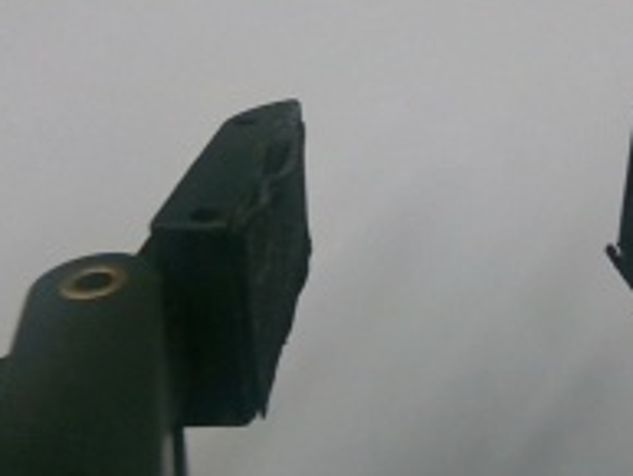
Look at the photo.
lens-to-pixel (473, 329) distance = 159 millimetres.
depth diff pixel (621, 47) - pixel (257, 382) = 105 millimetres.
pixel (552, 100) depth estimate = 189 millimetres.
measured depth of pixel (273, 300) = 93 millimetres.
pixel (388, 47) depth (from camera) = 220 millimetres.
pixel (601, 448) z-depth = 137 millimetres.
